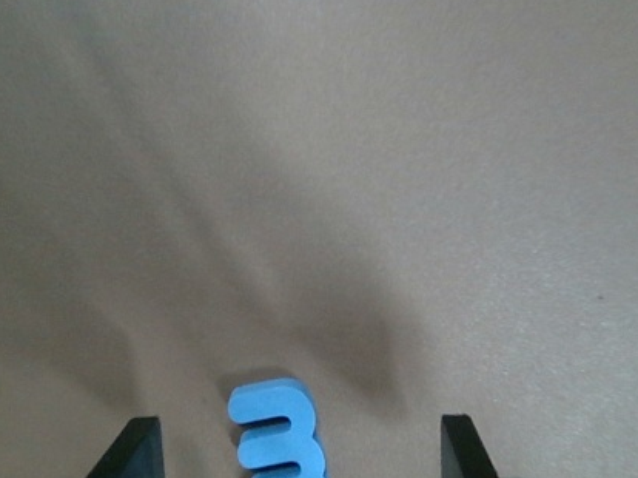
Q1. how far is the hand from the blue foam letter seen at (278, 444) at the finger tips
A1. 0.5 in

